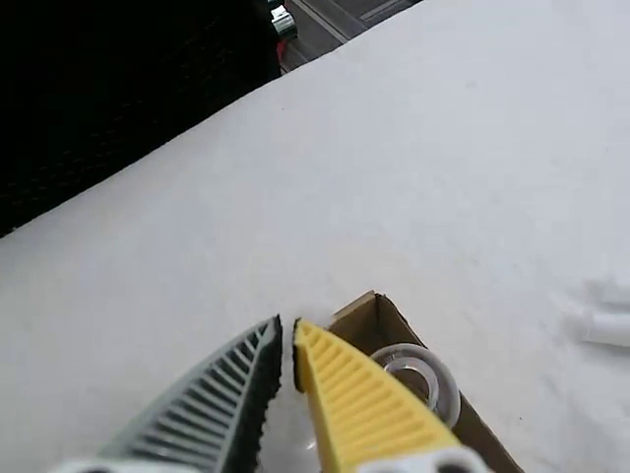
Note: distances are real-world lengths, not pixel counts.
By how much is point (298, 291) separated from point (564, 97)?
21.5cm

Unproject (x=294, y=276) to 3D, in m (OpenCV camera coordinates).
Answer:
(-0.008, 0.025, 0.257)

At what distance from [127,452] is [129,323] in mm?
190

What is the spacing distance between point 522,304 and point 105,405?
23.7 cm

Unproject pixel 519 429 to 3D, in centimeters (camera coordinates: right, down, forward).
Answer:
(10.8, 10.1, 23.0)

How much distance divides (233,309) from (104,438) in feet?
0.312

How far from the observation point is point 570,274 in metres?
0.254

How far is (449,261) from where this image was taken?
262 millimetres

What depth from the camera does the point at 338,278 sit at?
0.258 m

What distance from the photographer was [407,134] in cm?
29.0

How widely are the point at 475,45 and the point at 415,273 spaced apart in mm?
169

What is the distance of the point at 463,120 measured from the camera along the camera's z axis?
0.291 meters

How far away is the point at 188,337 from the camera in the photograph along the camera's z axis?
0.249m

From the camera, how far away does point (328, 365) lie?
0.114 meters

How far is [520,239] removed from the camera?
0.263 meters

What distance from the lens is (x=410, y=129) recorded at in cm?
29.1

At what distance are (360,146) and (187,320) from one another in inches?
5.99

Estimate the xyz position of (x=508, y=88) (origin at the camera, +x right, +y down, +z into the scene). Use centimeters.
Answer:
(13.3, -9.6, 29.7)
